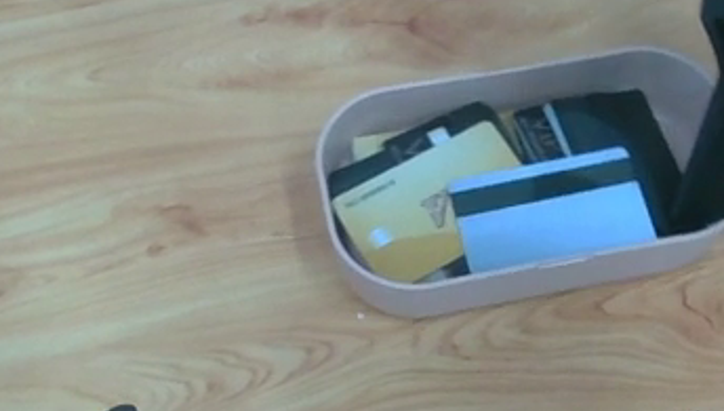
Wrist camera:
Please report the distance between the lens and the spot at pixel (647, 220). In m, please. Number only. 0.405
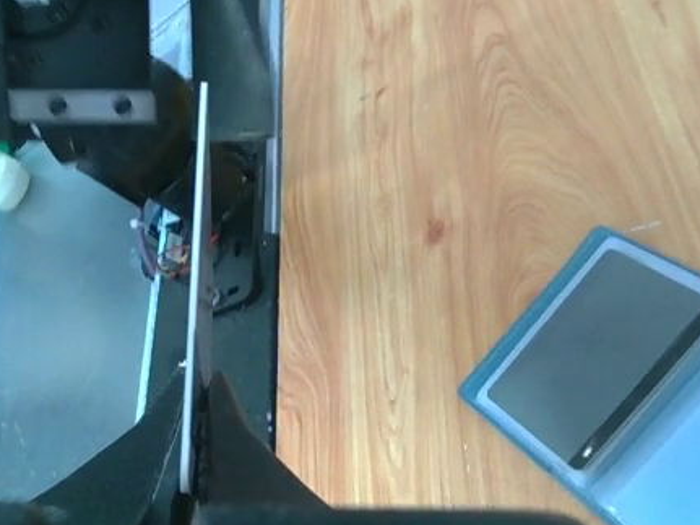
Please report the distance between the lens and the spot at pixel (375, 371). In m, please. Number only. 0.393
